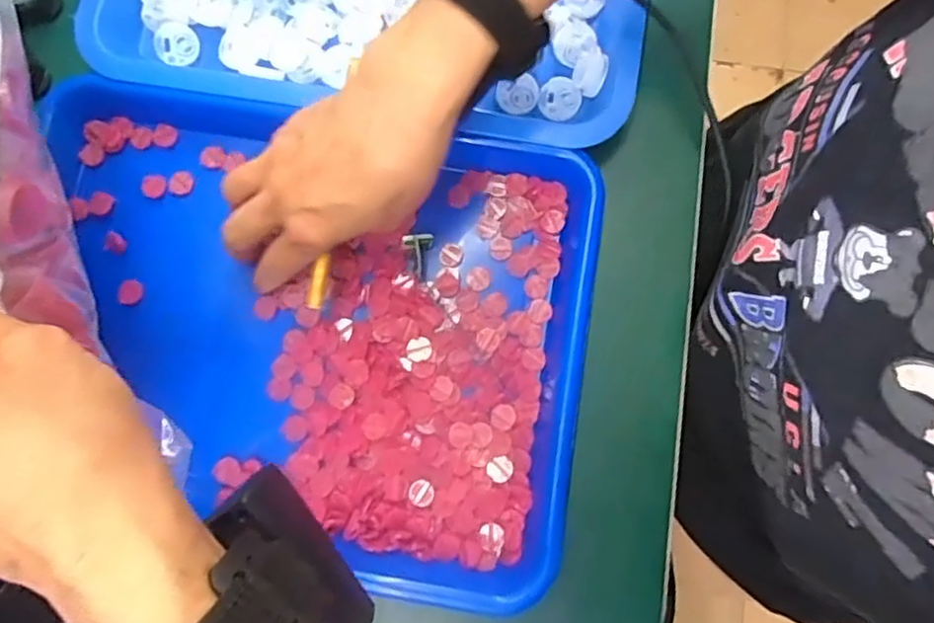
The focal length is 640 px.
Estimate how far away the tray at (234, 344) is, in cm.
36.0
